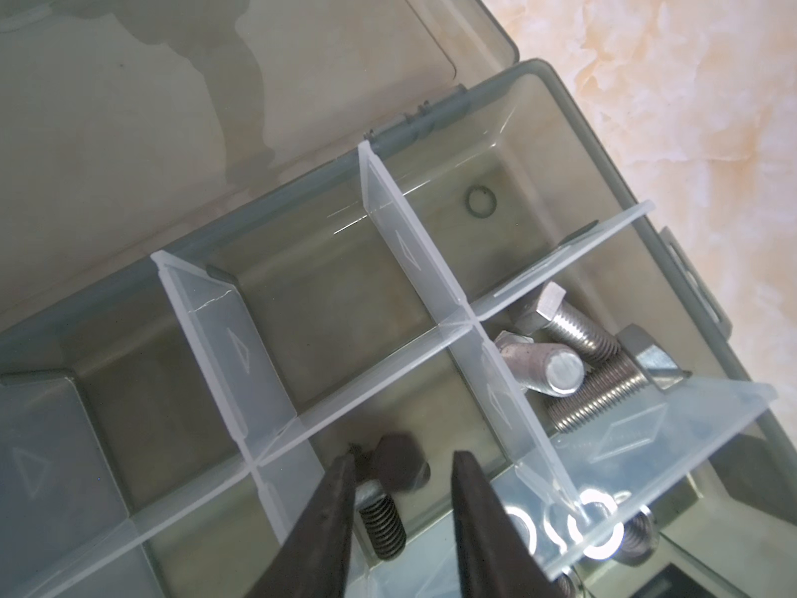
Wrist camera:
Operator: What two moves in the plane perpendicular to the gripper's axis would put the TCP in line with the organiser case at (584, 155)?
Robot: 7.2 centimeters to the right and 7.2 centimeters up.
Operator: How much reach is still needed along the approach axis to get level with the organiser case at (584, 155)?
Robot: Something like 7.1 centimeters.
